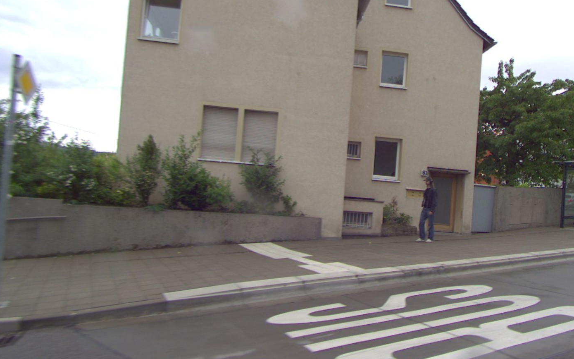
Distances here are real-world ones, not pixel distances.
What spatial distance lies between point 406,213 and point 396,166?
5.54ft

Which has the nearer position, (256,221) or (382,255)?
(382,255)

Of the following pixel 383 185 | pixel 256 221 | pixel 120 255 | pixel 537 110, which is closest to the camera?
pixel 120 255

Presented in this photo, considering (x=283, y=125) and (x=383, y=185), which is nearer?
(x=283, y=125)

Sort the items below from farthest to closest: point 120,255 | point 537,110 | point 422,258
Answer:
point 537,110, point 120,255, point 422,258

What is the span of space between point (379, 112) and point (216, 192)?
6.94 meters

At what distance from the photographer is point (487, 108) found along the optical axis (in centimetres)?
1869

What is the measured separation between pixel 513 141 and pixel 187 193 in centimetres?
1493

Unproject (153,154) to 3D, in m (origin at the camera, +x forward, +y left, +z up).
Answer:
(10.19, 3.20, 0.59)

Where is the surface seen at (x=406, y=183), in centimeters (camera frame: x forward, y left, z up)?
(1425, -430, -14)

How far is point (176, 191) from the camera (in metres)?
10.2

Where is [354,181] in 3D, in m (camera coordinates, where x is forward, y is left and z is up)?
(14.18, -2.39, -0.07)

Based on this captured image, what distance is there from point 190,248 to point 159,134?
371 cm

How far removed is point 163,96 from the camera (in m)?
11.8

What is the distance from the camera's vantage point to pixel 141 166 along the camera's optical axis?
32.8 feet

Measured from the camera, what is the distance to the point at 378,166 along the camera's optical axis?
16.7m

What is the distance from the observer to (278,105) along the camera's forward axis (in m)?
11.8

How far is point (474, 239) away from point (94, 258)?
31.7 ft

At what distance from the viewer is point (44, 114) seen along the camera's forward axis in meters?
11.3

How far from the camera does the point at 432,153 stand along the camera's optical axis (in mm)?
14292

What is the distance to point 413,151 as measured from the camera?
14.3 m

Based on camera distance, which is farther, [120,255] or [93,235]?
[93,235]

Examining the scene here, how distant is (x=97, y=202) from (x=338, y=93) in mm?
6860
